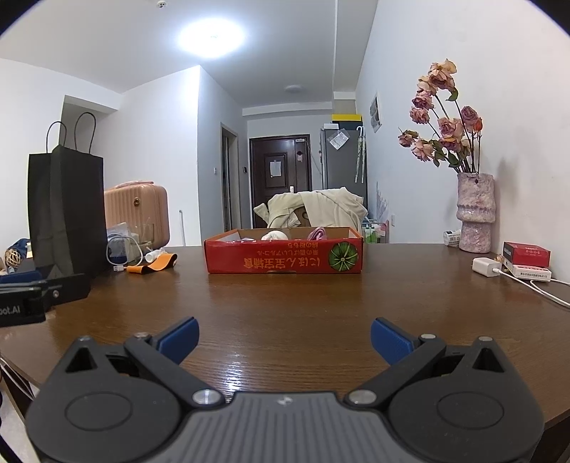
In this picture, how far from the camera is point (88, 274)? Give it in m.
0.512 m
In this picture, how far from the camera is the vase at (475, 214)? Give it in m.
0.621 m
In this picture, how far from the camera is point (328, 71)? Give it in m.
2.997 m
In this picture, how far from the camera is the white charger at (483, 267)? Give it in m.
0.438 m
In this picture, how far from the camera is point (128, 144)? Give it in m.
2.883 m
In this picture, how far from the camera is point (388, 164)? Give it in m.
1.997 m
